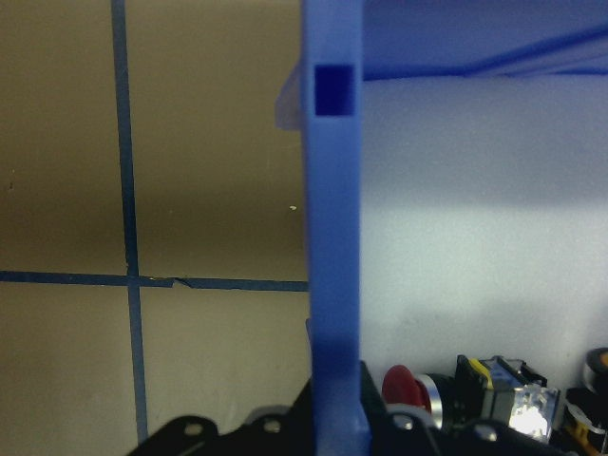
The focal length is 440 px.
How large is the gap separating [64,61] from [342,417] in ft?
1.149

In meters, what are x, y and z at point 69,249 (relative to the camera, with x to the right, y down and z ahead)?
(-0.207, 0.019, 0.382)

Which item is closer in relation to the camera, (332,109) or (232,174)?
(332,109)

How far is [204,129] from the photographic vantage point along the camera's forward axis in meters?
0.359

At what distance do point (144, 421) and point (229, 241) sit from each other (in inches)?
8.09

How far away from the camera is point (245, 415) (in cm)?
43.3

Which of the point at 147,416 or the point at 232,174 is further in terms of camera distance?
the point at 147,416

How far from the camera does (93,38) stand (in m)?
0.337

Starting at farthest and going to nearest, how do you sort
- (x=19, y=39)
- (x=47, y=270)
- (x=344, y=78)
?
(x=47, y=270) > (x=19, y=39) > (x=344, y=78)

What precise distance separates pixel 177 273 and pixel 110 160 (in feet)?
0.363

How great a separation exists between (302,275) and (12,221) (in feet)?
0.828

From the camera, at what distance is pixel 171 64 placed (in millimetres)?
344

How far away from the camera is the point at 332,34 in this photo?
9.2 centimetres

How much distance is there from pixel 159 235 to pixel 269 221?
9.6cm

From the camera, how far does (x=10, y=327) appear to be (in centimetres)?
39.9

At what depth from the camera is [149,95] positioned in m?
0.350

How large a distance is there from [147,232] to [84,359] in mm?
142

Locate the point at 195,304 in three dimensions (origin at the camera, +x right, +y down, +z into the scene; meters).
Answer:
(-0.102, 0.070, 0.400)

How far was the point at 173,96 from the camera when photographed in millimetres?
351

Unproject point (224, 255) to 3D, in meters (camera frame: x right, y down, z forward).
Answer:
(-0.073, 0.024, 0.388)

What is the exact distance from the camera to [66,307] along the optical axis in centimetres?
39.6

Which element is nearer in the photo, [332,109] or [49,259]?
[332,109]

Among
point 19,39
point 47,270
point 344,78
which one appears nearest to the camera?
point 344,78
